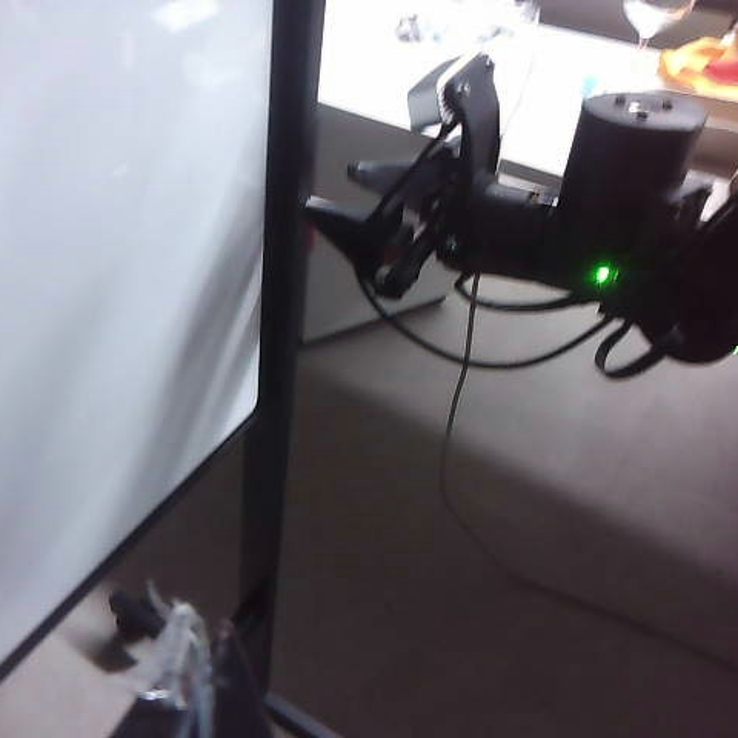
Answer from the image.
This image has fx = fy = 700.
Measured left/right from the fingertips, the whiteboard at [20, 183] sits 10.2 cm to the left.
The z-distance from the camera to the whiteboard is 30.1 cm.
